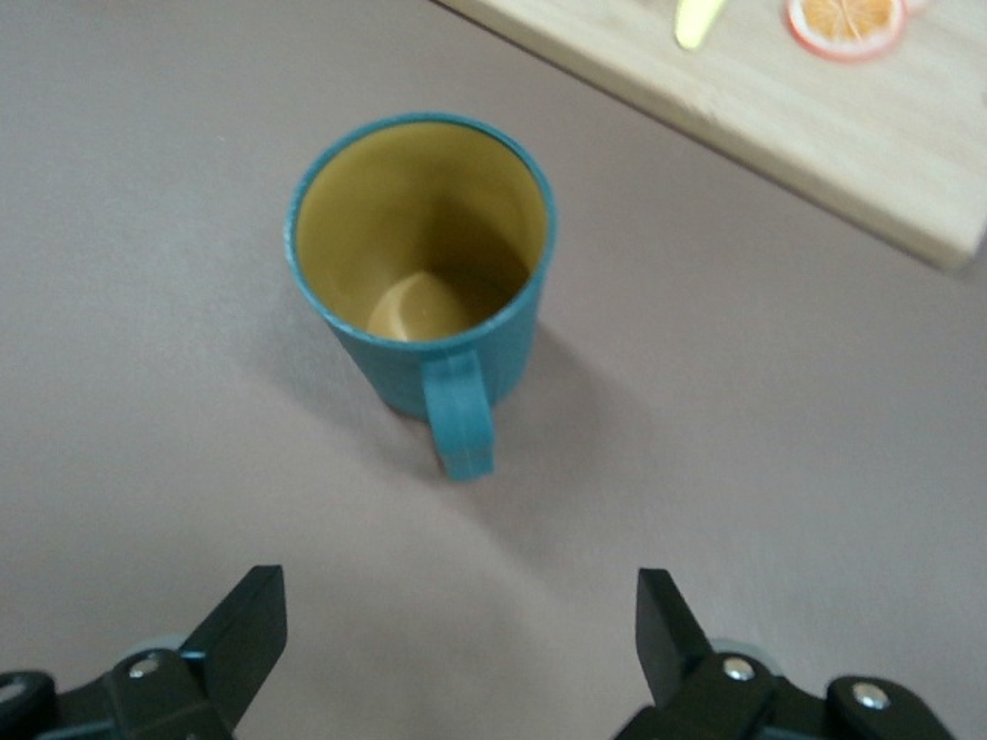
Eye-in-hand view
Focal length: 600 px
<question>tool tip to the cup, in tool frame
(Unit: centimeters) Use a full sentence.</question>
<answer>Measured from the fingertips in the gripper frame, the cup lies 2.1 cm left, 11.5 cm up and 8.6 cm forward.</answer>
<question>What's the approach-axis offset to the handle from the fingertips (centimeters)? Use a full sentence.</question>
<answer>The approach depth from the fingertips to the handle is about 1.1 cm.</answer>
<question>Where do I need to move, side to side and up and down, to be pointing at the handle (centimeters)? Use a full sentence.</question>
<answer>Relative to where the gripper currently aims, the handle lies 0.1 cm left and 5.4 cm up.</answer>
